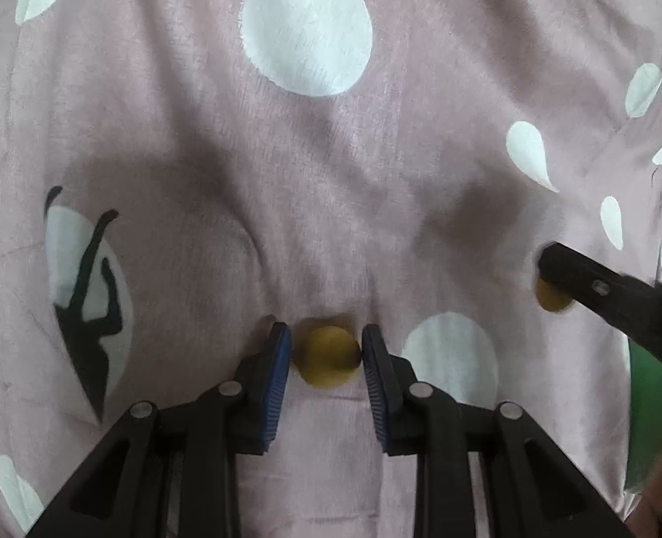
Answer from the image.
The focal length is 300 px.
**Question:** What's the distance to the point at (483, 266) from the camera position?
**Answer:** 0.167 meters.

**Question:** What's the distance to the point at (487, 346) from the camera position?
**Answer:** 0.154 meters.

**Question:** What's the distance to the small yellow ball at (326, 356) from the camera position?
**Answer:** 0.116 meters.

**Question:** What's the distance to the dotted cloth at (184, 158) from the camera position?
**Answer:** 0.093 meters.

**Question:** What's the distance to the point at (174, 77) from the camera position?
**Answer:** 0.079 meters.

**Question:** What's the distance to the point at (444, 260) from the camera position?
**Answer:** 0.161 meters.

